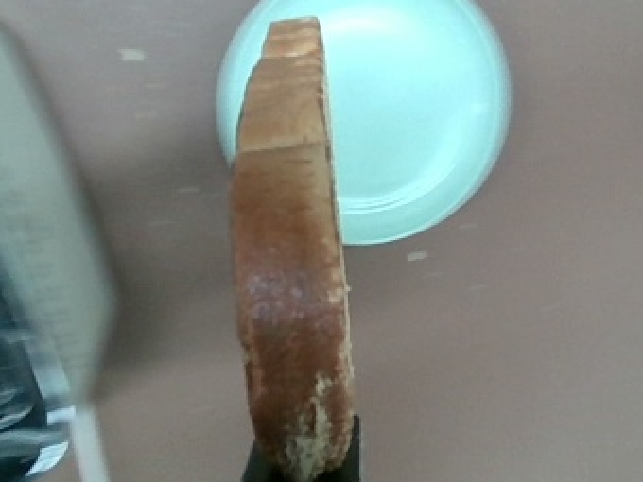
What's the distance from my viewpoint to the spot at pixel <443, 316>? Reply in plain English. The range from the camera to the spot at pixel <443, 316> is 58.7 centimeters.
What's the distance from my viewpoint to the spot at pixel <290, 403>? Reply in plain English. The range from the camera to the spot at pixel <290, 403> is 12.6 centimeters.
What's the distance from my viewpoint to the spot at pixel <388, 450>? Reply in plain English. The range from the camera to the spot at pixel <388, 450> is 61.7 centimeters.
